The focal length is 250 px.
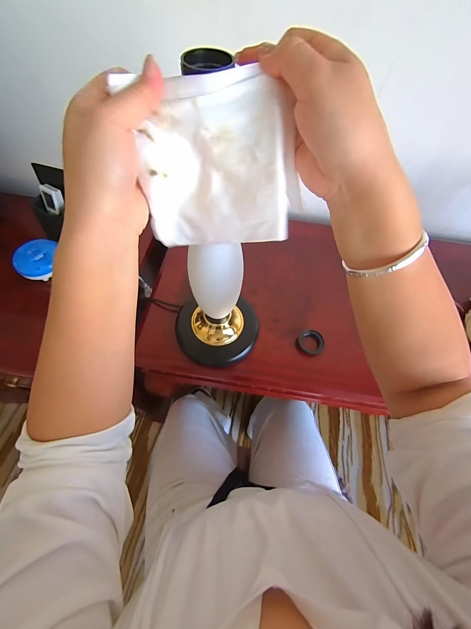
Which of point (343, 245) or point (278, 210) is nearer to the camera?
point (278, 210)

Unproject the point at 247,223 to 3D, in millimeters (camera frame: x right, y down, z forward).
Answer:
(10, -77, 211)

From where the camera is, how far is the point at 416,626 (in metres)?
0.15

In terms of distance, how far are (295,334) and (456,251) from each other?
0.54m

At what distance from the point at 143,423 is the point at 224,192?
3.740 feet

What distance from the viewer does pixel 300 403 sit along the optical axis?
71.8 cm

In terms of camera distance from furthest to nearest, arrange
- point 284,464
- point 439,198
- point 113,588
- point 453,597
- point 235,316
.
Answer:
point 439,198 > point 284,464 > point 235,316 > point 113,588 > point 453,597

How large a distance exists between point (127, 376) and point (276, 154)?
0.24m

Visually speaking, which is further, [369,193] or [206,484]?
[206,484]

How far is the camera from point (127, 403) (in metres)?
0.26

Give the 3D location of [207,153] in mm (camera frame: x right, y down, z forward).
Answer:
(-22, -126, 196)

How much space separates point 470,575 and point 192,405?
0.61 meters

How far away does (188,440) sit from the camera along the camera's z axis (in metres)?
0.62

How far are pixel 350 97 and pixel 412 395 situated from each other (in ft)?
0.86

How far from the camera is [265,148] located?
0.608 feet

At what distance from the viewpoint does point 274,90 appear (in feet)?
0.58

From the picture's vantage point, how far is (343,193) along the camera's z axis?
18.8 centimetres

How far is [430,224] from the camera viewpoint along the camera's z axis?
734 mm

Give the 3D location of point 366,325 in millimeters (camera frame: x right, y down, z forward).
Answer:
(132, 11, 252)

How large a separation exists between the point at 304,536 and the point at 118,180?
0.33 m

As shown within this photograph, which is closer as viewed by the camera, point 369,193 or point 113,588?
point 369,193

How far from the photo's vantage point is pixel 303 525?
23.9cm

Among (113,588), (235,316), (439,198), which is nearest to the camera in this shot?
(113,588)
